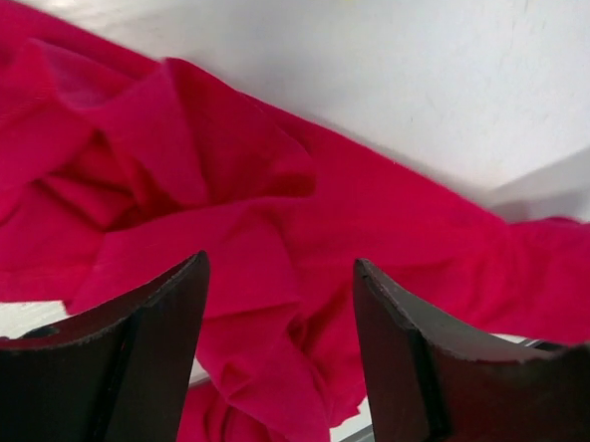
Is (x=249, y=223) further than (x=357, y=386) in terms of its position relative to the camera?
No

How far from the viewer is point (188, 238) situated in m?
0.195

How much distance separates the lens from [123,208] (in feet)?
0.674

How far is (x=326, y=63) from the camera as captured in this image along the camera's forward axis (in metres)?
0.234

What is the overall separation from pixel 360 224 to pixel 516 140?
15.3cm

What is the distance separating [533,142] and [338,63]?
194 mm

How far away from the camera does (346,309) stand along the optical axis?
0.296 meters

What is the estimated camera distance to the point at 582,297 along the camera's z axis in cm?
30.0

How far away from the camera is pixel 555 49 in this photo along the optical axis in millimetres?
291

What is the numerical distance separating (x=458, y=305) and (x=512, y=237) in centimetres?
7.1

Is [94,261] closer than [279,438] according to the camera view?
Yes

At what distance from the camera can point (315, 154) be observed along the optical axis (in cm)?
25.1

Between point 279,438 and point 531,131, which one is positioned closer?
point 279,438

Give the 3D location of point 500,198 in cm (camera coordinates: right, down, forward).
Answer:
(17.7, -1.9, 33.2)

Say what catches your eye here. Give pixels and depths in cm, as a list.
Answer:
- crimson t-shirt [228, 176]: 21.6 cm

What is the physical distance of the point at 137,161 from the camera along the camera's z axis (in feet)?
0.617

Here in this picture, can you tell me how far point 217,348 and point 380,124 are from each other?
0.577ft

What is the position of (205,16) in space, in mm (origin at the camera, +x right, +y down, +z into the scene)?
(-47, -107, 202)
